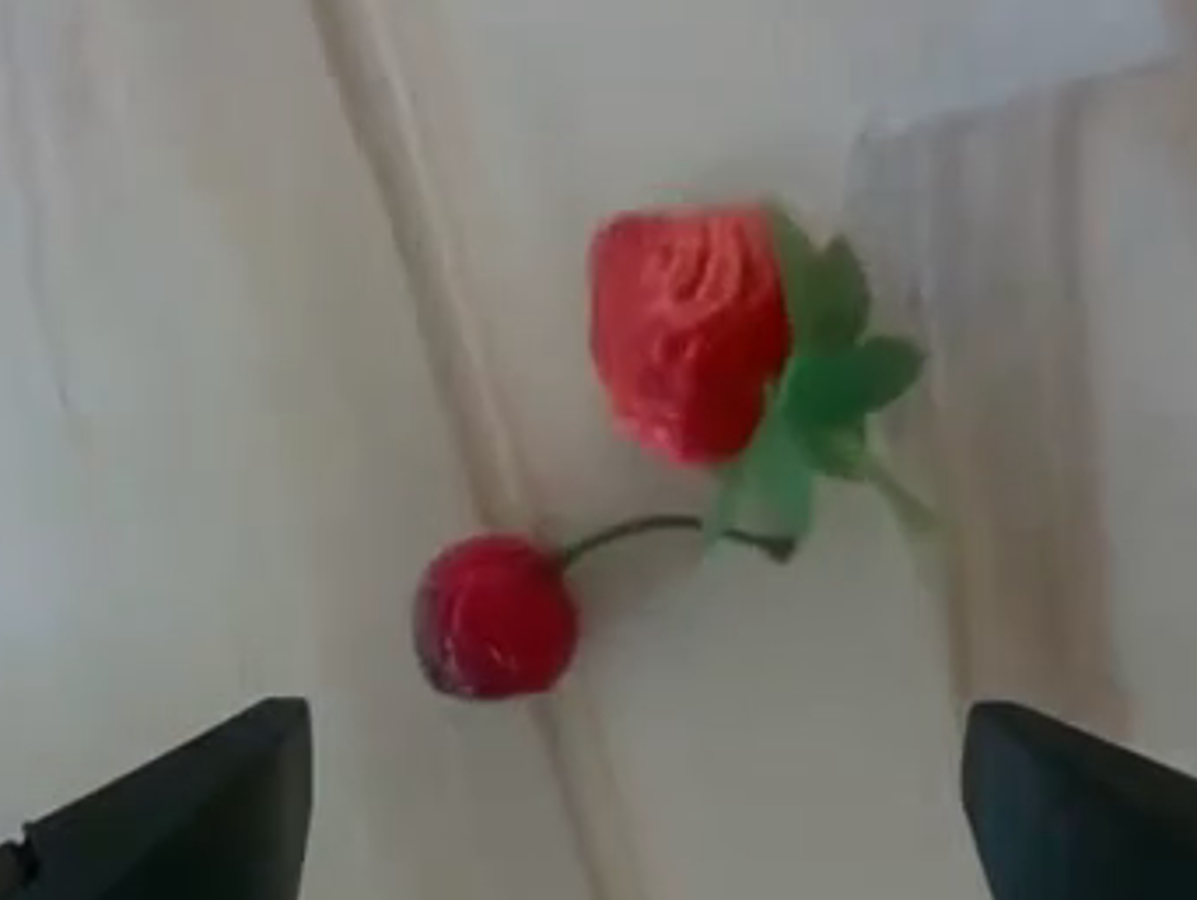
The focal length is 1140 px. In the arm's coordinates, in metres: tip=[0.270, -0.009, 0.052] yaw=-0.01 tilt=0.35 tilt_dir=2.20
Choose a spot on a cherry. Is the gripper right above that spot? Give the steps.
Cherry: at (498, 621)
Spot straight below the gripper: (690, 663)
Offset right in the image ≈ -0.022 m
Offset up in the image ≈ 0.008 m
Image right, in the arm's axes = (cos(yaw), sin(yaw)) = (cos(-0.01), sin(-0.01)) = (1.000, -0.010)
Image up, in the arm's axes = (-sin(yaw), cos(yaw)) = (0.010, 1.000)
Move = offset right × image right + offset up × image up = -0.022 × (1.000, -0.010) + 0.008 × (0.010, 1.000) = (-0.022, 0.008) m
Goal = tip + move = (0.270, -0.009) + (-0.022, 0.008) = (0.248, -0.001) m
Distance to move = √((-0.022)² + 0.008²) = 0.023 m
Lined up (within 0.02 m)? 0.023 ≥ 0.02, so no
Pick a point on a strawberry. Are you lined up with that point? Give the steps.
Strawberry: at (712, 330)
Spot straight below the gripper: (690, 663)
Offset right in the image ≈ 0.006 m
Offset up in the image ≈ 0.042 m
Image right, in the arm's axes = (cos(yaw), sin(yaw)) = (cos(-0.01), sin(-0.01)) = (1.000, -0.010)
Image up, in the arm's axes = (-sin(yaw), cos(yaw)) = (0.010, 1.000)
Move = offset right × image right + offset up × image up = 0.006 × (1.000, -0.010) + 0.042 × (0.010, 1.000) = (0.006, 0.042) m
Goal = tip + move = (0.270, -0.009) + (0.006, 0.042) = (0.276, 0.033) m
Distance to move = √(0.006² + 0.042²) = 0.042 m
Lined up (within 0.02 m)? 0.042 ≥ 0.02, so no
